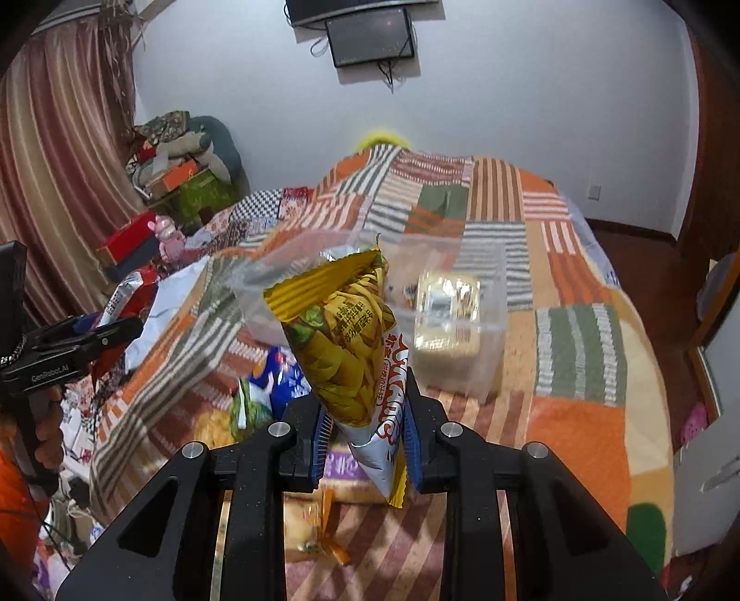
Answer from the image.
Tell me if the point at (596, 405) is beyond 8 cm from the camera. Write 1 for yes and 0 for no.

1

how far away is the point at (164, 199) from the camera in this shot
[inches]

49 in.

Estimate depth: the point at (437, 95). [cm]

I'd estimate 110 cm.

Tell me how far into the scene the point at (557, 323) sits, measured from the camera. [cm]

It's 24 cm away.

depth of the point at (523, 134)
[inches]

Approximately 44 in.

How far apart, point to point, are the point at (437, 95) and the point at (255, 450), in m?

They're about 1.56 m apart.

